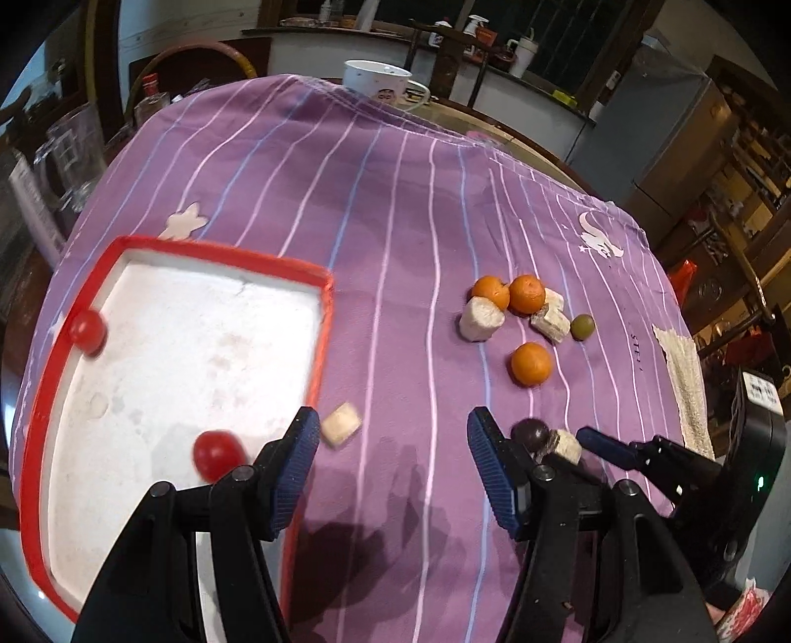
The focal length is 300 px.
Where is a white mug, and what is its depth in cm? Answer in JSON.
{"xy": [377, 82], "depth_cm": 32.0}
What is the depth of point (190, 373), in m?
0.17
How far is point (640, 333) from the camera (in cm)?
31.9
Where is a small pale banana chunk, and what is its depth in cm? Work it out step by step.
Location: (339, 425)
Edges: (330, 413), (350, 437)
Size in the image = sqrt((350 - 330)^2 + (437 - 413)^2) = 31 px
Physical size ≈ 1.7 cm
Distance from the camera = focal length * physical size / size in the image = 300 * 1.7 / 31 = 16.5 cm
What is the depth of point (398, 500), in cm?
16.5
